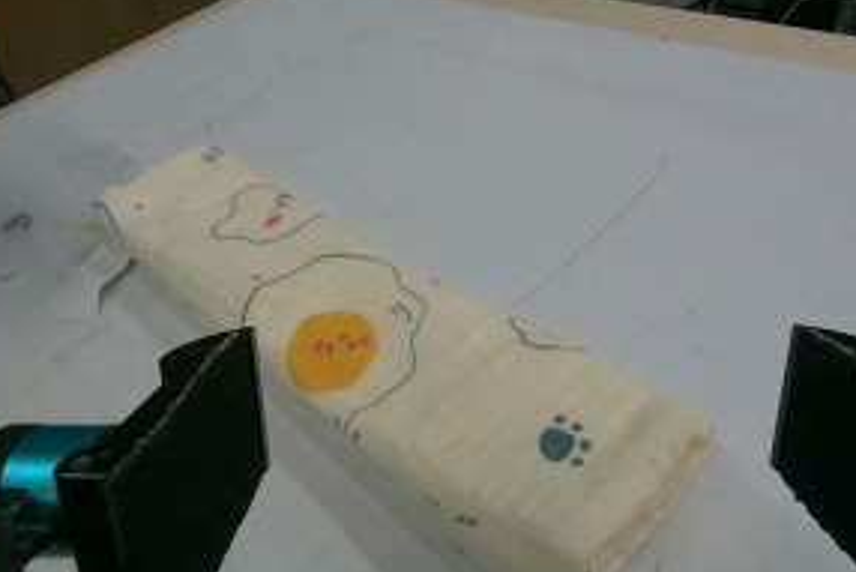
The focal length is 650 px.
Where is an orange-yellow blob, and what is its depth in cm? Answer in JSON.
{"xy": [330, 348], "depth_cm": 22.4}
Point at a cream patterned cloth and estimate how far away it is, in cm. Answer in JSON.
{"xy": [537, 450], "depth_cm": 17.8}
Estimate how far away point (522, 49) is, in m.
0.414
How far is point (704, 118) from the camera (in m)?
0.324
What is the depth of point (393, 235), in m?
0.304
